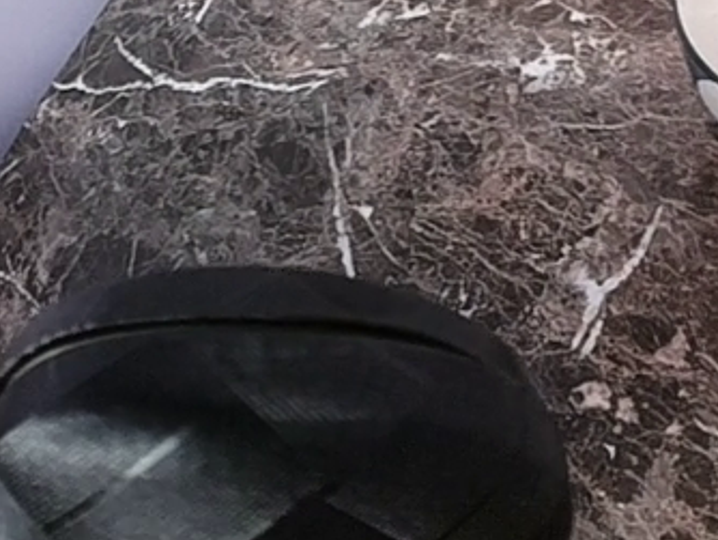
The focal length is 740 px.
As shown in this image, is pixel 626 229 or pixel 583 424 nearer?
pixel 583 424

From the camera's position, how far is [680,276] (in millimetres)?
276

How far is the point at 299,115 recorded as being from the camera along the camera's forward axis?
40.6 centimetres

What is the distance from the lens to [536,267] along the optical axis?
12.06 inches

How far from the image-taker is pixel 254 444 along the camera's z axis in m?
0.05

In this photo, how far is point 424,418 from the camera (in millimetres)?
54

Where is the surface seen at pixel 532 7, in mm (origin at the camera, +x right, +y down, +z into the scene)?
(92, -135, 360)

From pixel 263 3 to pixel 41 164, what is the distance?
208 millimetres

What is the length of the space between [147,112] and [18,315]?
0.536 ft

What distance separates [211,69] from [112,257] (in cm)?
13.7

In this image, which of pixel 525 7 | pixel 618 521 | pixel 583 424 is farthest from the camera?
pixel 525 7

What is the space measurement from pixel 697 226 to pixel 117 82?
1.337 feet

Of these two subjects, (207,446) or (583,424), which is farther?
(583,424)

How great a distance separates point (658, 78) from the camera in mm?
311

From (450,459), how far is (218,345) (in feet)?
0.06

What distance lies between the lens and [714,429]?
24.7 cm

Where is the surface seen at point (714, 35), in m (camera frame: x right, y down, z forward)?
(0.131, -0.084, 0.239)

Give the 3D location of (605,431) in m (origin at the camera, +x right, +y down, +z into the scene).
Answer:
(0.094, 0.060, 0.267)

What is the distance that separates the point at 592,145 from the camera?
0.32 m

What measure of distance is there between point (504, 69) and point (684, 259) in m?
0.13

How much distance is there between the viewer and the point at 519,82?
346 millimetres

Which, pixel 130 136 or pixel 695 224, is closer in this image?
pixel 695 224

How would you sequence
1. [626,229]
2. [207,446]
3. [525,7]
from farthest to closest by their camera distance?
[525,7] → [626,229] → [207,446]
